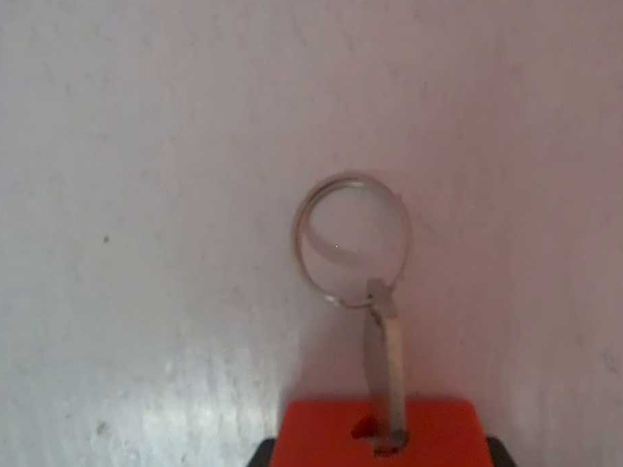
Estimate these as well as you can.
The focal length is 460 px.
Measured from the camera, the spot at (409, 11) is 7.9 centimetres away.
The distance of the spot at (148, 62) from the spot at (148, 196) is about 2.4 centimetres.
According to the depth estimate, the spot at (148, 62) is 9.0 centimetres from the camera.
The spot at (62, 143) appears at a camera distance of 9.7 centimetres.
